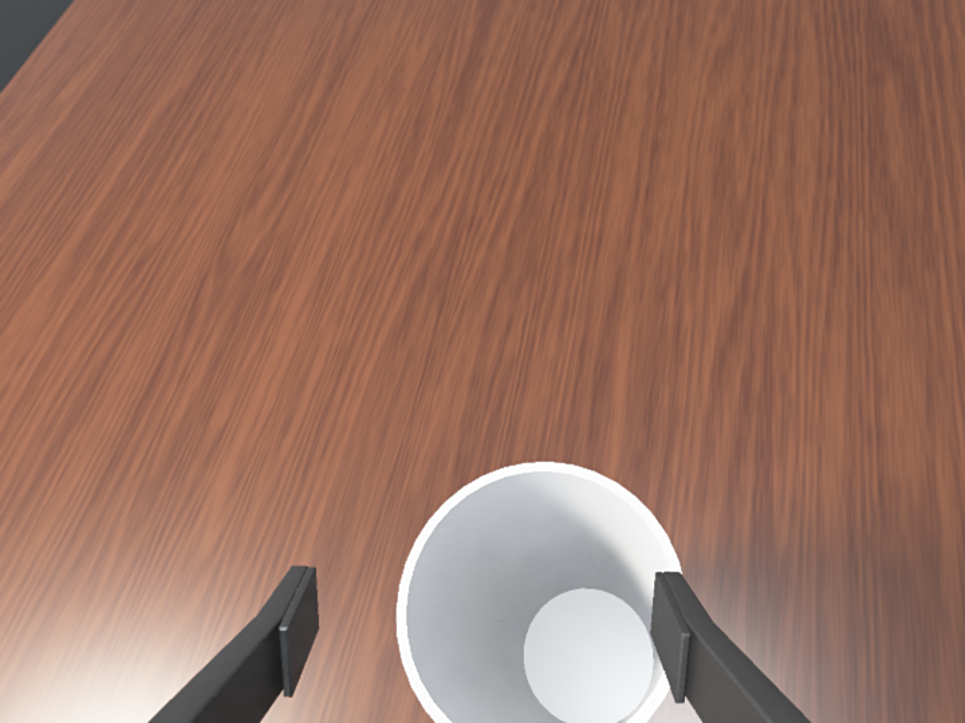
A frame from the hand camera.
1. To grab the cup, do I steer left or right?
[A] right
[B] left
A
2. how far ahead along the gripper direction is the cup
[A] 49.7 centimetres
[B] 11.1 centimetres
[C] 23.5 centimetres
B
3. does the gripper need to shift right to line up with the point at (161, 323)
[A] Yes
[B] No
B
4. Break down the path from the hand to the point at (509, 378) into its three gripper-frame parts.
right by 1.2 centimetres, up by 0.0 centimetres, forward by 20.9 centimetres
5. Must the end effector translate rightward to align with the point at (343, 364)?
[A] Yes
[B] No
B
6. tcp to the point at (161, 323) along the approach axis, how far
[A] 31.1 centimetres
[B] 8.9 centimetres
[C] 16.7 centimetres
A
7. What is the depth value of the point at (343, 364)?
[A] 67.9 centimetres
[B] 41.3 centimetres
B
